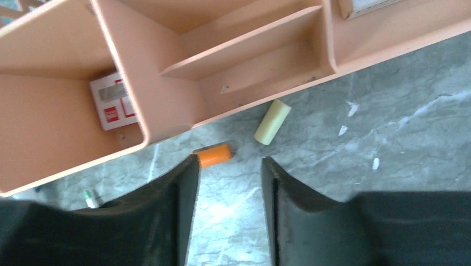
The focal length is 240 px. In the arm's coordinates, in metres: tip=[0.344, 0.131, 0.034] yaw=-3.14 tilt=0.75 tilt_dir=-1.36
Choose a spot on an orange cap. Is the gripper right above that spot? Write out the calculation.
Orange cap: pixel (215, 155)
Going straight down, the gripper lands at: (239, 152)
Gap right in the image ≈ -0.016 m
Gap up in the image ≈ -0.002 m
Image right, in the arm's axes = (cos(yaw), sin(yaw)) = (cos(-3.14), sin(-3.14)) = (-1.000, -0.002)
Image up, in the arm's axes = (-sin(yaw), cos(yaw)) = (0.002, -1.000)
Move = gap right × image right + gap up × image up = -0.016 × (-1.000, -0.002) + (-0.002) × (0.002, -1.000) = (0.016, 0.002) m
New position = tip + move = (0.344, 0.131) + (0.016, 0.002) = (0.360, 0.133) m
Length of the move = √(0.016² + 0.002²) = 0.016 m
Lined up (within 0.02 m)? 0.016 < 0.02, so yes
